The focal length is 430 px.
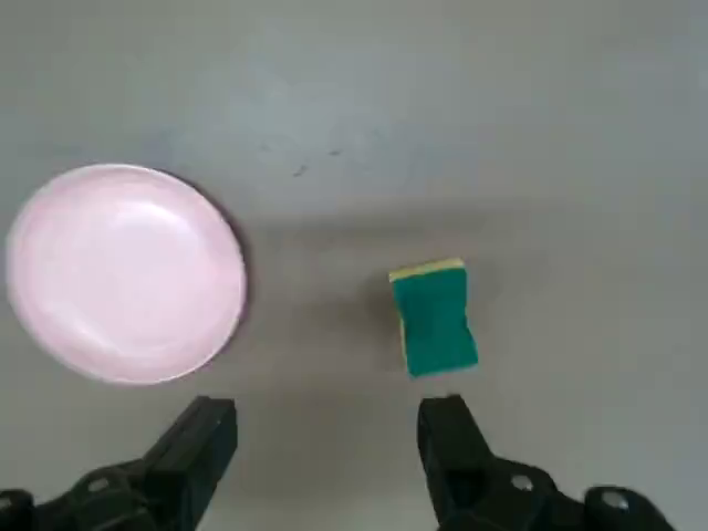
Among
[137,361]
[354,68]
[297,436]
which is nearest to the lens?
[354,68]

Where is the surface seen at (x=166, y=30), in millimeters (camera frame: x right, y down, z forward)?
(-159, -200, 354)

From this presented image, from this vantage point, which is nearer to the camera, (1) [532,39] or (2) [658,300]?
(1) [532,39]

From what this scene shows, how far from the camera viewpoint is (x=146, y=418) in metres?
0.433

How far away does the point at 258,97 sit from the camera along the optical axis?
0.370 m

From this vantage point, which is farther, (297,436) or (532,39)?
(297,436)

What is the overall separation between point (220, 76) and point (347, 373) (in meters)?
0.299

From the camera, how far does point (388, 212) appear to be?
1.309 ft

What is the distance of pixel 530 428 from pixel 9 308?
536mm

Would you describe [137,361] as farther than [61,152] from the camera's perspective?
Yes

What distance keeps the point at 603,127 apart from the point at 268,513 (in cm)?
52.0

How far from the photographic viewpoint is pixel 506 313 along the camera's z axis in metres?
0.428

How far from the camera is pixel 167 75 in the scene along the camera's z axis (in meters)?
0.362

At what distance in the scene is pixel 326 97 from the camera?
37.3cm

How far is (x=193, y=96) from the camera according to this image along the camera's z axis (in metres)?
0.367

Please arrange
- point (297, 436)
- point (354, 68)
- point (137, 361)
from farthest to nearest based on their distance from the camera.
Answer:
point (297, 436) > point (137, 361) > point (354, 68)

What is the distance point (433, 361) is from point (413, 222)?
0.133m

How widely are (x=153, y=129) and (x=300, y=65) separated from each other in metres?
0.140

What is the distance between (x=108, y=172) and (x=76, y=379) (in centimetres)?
21.1

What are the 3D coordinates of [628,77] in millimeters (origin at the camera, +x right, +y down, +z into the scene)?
(245, -173, 382)

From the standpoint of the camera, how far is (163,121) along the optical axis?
37.0 cm

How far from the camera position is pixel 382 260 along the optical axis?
0.409 meters

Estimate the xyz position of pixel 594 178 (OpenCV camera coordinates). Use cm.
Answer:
(22.4, -8.7, 40.2)
